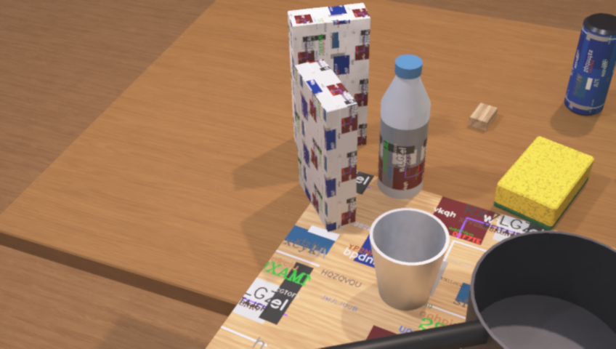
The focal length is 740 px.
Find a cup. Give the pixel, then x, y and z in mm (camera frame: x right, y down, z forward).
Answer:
(407, 245), at (108, 76, 799)

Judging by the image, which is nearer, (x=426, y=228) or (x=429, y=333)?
(x=429, y=333)

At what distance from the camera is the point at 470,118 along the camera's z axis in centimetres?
100.9

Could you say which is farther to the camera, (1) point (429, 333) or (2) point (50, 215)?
(2) point (50, 215)

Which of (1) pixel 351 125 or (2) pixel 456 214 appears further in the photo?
(2) pixel 456 214

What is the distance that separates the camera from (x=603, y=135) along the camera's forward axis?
3.262 feet

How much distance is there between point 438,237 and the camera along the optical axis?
0.77 metres

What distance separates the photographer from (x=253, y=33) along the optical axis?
1.22 metres

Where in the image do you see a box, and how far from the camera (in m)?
(327,143), 0.783 m

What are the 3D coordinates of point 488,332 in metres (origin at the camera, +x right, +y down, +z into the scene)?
(0.156, 0.137, 0.641)

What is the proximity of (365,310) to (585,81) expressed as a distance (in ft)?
1.51

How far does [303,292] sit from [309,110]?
0.20m

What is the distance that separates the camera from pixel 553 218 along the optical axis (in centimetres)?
85.0

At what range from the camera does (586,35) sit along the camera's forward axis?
0.96 metres

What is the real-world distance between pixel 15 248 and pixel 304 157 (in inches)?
14.50

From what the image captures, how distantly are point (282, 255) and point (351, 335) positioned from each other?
13.4 cm

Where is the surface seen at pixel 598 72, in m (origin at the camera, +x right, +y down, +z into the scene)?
(0.382, -0.134, 0.977)

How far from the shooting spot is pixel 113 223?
0.89m

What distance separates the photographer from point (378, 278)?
771 millimetres
